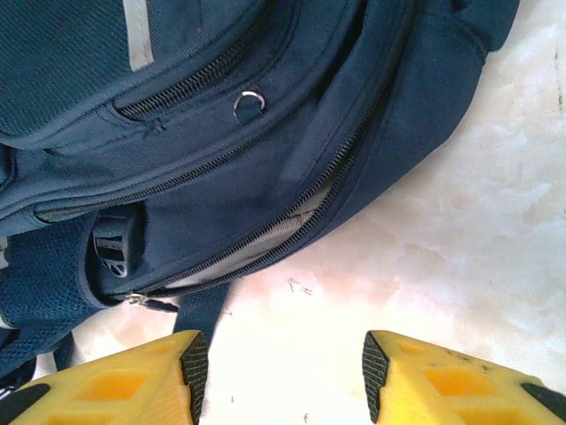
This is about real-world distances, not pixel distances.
Between the spot at pixel (544, 119) and the spot at pixel (526, 181), the distance is 3.2 cm.
In this image, the depth of the spot at pixel (526, 181) is roughly 16.8 cm.
The spot at pixel (544, 119) is at a depth of 17.0 cm.
The Euclidean distance from the spot at pixel (433, 382) to the spot at pixel (459, 142) measures 14.9 cm.
